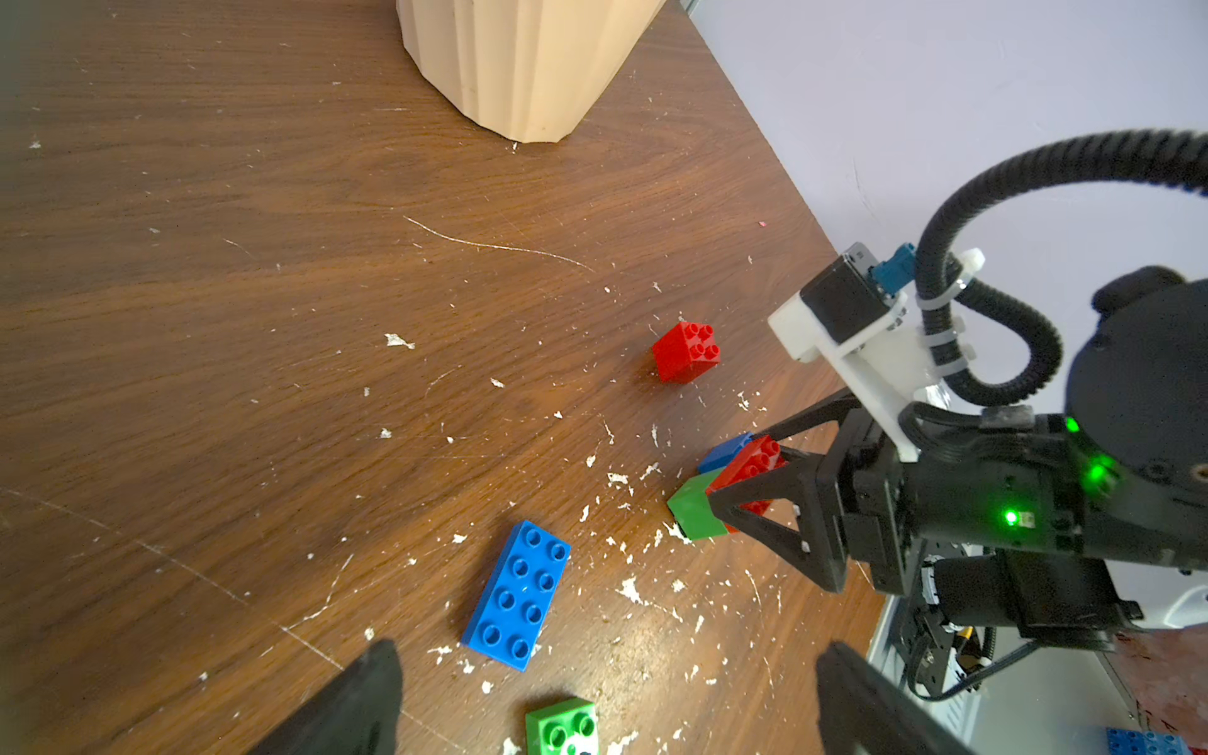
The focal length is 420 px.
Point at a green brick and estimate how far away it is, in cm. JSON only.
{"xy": [560, 727], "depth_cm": 20.7}
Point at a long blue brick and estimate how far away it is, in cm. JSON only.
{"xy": [513, 606], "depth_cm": 21.4}
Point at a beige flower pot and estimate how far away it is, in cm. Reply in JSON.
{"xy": [522, 61], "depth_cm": 28.3}
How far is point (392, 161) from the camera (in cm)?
28.8
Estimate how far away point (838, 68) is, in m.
0.558
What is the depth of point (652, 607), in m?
0.277
